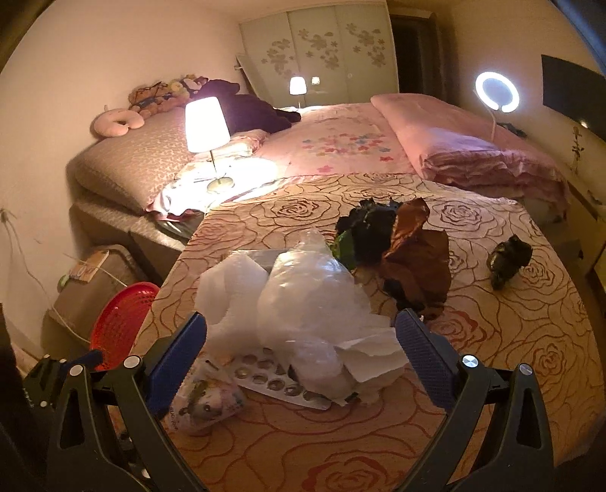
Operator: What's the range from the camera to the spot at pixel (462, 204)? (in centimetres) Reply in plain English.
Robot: From where the picture was taken, the spot at pixel (462, 204) is about 31.8 centimetres away.
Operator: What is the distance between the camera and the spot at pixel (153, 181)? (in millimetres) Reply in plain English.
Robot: The spot at pixel (153, 181) sits 882 millimetres from the camera.
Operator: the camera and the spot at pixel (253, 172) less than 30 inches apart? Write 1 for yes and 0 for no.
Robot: 0
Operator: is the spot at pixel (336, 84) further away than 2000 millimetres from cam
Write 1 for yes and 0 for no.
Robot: 1
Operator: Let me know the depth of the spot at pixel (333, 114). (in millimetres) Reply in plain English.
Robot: The camera sees the spot at pixel (333, 114) at a depth of 1608 millimetres.
